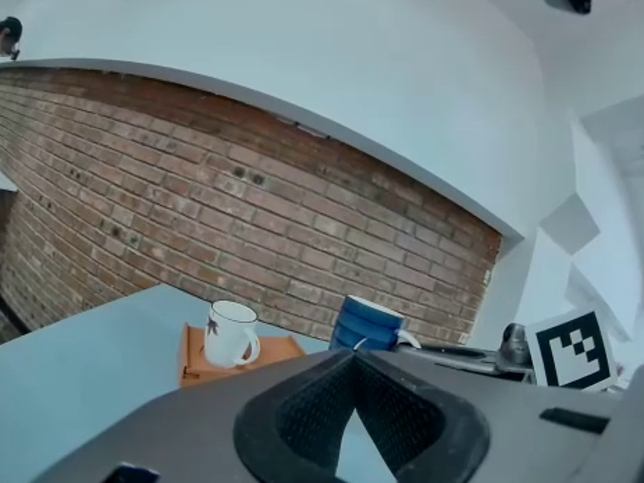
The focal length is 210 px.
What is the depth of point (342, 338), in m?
0.216
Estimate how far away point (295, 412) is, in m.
0.062
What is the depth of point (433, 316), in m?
0.789
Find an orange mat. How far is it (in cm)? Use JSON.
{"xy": [199, 357], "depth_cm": 26.7}
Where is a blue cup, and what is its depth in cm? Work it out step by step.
Position in the image: (372, 323)
Opposite edges: (335, 321), (403, 325)
Size in pixels = sqrt((403 - 335)^2 + (325 - 321)^2) = 68 px
True size: about 7.3 cm
Distance = focal length * true size / size in pixels = 210 * 7.3 / 68 = 22.5 cm
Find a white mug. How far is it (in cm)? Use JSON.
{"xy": [230, 331], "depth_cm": 26.6}
